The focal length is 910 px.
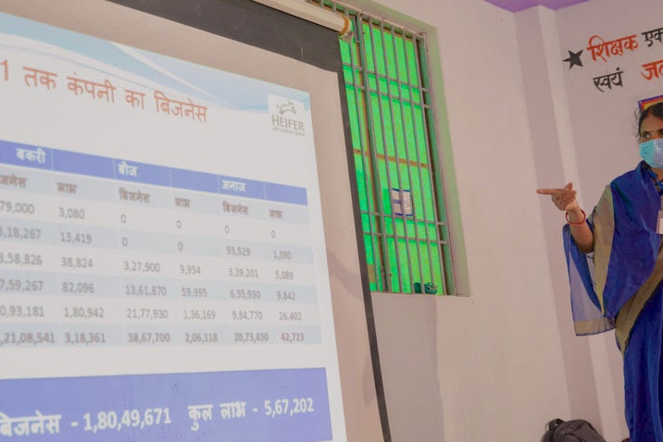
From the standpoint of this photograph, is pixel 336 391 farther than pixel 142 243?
Yes

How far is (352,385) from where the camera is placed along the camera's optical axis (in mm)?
2571

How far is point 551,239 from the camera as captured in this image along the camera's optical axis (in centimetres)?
444

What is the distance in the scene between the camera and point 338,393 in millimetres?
2509

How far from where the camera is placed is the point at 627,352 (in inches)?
108

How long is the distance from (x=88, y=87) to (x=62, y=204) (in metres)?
0.30

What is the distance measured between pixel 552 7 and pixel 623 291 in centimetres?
243

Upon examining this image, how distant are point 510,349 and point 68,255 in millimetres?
2496

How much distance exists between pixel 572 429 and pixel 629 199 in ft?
5.18

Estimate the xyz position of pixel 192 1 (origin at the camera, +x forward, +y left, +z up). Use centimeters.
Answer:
(245, 37, 59)

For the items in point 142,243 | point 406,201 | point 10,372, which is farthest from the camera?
point 406,201

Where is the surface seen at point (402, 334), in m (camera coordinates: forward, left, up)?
(3.36, -0.26, -0.42)

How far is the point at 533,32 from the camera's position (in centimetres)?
462

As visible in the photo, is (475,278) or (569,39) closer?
(475,278)

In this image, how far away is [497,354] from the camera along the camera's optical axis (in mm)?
3890

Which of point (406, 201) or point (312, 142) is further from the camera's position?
point (406, 201)

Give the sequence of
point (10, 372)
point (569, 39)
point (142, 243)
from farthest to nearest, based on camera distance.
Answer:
point (569, 39) → point (142, 243) → point (10, 372)

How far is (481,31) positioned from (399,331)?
1732mm

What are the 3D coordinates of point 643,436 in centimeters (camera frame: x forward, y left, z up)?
(266, -92, -64)

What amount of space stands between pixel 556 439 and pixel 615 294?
1431 millimetres

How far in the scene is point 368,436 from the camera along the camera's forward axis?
102 inches

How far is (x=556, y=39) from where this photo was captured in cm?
471

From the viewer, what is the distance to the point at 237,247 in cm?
231
